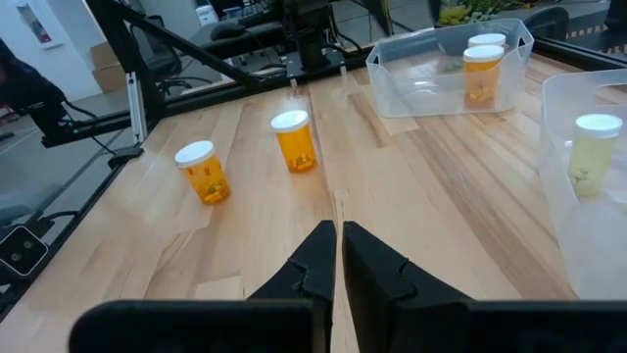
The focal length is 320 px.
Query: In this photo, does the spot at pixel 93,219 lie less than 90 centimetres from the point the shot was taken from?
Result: yes
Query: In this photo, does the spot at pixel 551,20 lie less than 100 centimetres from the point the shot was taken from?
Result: yes
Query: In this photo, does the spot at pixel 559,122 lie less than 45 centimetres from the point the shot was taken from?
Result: yes
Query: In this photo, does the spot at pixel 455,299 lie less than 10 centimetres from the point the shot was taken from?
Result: yes
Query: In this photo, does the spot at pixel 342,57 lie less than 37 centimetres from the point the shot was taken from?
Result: no
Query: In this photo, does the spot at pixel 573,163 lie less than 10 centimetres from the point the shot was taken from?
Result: no
